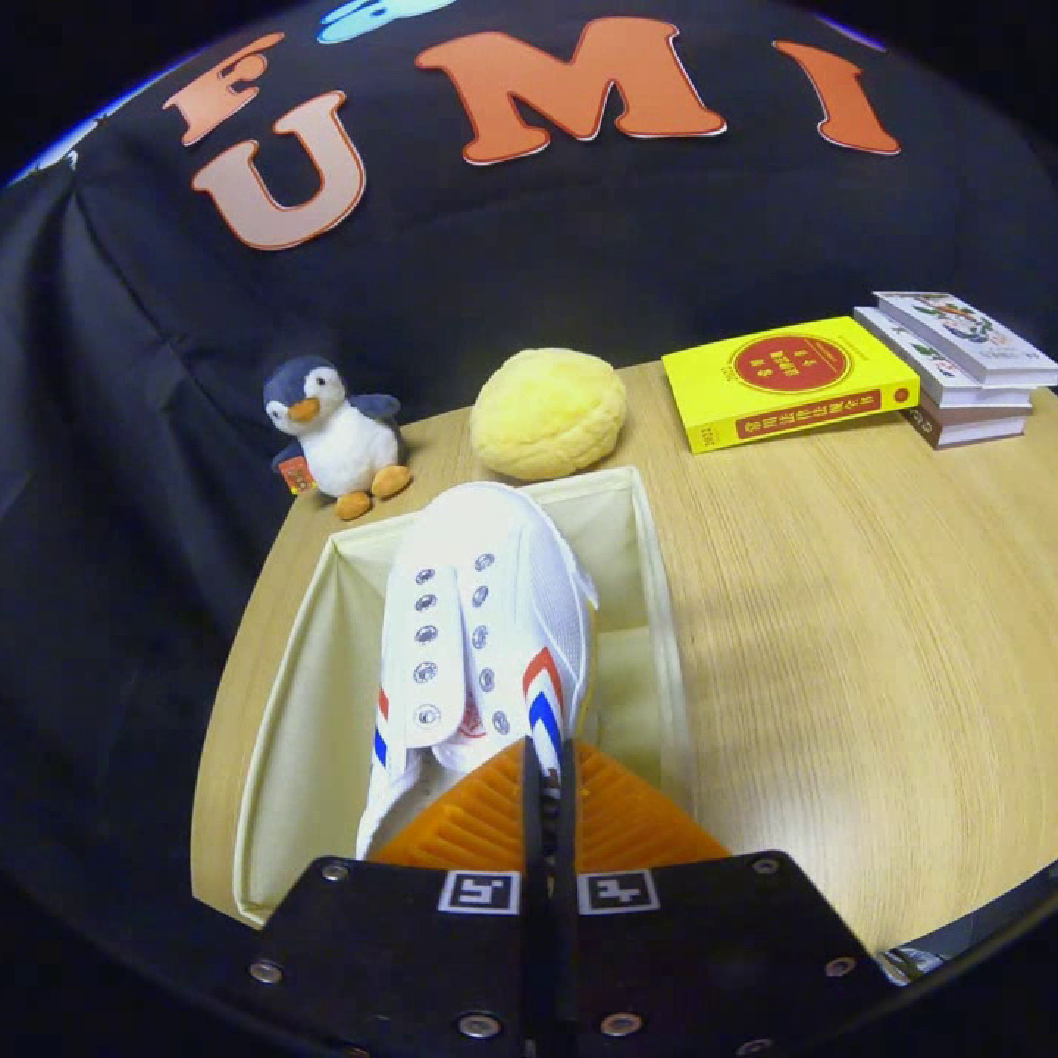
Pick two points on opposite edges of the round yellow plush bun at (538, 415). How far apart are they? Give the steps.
Actual size ≈ 16.1 cm
Edges: (469, 415), (628, 415)
Size in pixels = 628 − 469 = 159 px
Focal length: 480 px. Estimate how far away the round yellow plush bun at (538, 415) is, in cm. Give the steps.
Distance = focal length × actual size / size in pixels = 480 × 16.1 / 159 = 48.6 cm
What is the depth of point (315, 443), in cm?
52.1
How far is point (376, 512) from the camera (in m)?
0.584
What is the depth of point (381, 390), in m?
0.728
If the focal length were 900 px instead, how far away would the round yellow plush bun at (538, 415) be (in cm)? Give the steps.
Distance = focal length × actual size / size in pixels = 900 × 16.1 / 159 = 91.1 cm
